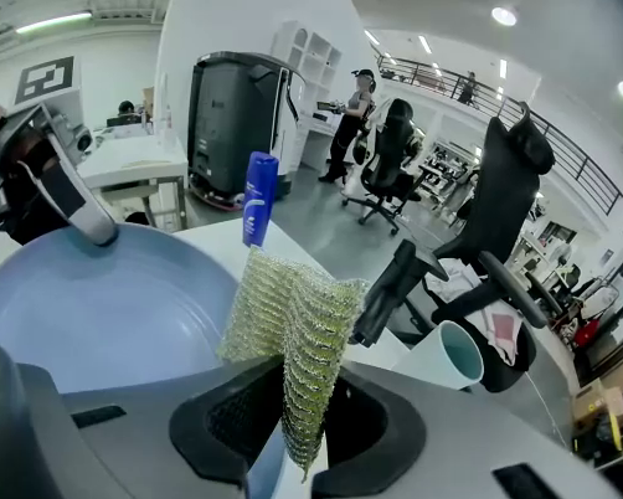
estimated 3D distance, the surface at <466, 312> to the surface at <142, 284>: 2.2 feet
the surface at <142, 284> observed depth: 0.4 feet
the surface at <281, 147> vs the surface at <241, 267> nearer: the surface at <241, 267>
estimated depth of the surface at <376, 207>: 6.3 feet
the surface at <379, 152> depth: 5.1 feet
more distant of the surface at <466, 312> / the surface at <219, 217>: the surface at <219, 217>
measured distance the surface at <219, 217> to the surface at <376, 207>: 4.9 feet
